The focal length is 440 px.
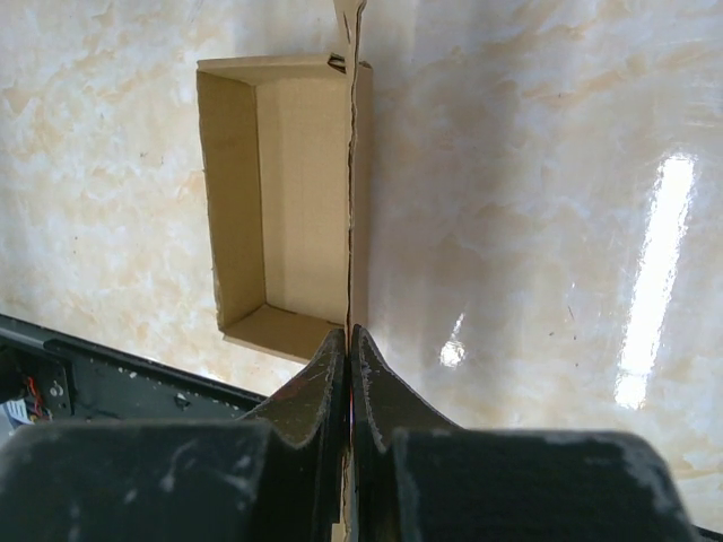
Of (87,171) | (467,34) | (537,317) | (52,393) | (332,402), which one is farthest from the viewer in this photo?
(52,393)

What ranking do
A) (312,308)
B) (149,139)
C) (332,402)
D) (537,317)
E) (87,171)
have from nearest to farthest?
(332,402), (537,317), (312,308), (149,139), (87,171)

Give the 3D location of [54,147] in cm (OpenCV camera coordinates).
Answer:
(-29.3, -12.2, 41.8)

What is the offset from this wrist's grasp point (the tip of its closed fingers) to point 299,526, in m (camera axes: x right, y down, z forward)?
(-0.003, 0.006, -0.104)

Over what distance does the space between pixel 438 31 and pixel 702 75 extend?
0.136 m

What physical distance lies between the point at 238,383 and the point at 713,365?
0.342 meters

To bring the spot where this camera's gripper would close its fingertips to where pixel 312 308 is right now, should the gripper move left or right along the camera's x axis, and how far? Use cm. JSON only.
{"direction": "left", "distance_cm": 3.3}

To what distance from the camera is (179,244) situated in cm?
38.2

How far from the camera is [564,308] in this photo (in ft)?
0.872

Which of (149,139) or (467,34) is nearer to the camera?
(467,34)

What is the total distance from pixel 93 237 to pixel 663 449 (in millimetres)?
492

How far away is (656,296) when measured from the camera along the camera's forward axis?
0.800 ft

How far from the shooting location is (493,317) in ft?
0.936

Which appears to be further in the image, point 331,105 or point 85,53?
point 85,53

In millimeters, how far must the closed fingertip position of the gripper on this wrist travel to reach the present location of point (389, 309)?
167

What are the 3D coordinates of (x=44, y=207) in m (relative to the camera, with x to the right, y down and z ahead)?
(-0.323, -0.069, 0.446)

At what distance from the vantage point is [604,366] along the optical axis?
0.866 feet

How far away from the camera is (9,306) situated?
1.700ft

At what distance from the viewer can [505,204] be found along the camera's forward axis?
0.265 meters

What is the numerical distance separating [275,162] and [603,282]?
0.740ft

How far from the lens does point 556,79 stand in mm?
239

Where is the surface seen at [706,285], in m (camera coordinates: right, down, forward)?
(0.184, 0.006, 0.233)

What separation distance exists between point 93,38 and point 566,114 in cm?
37.6

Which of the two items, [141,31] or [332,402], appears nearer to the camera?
[332,402]

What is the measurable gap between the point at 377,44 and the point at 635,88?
0.147 meters

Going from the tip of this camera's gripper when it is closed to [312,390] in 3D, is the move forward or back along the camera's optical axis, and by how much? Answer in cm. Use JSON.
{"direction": "back", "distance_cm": 5.9}

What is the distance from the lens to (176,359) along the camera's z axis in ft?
1.376
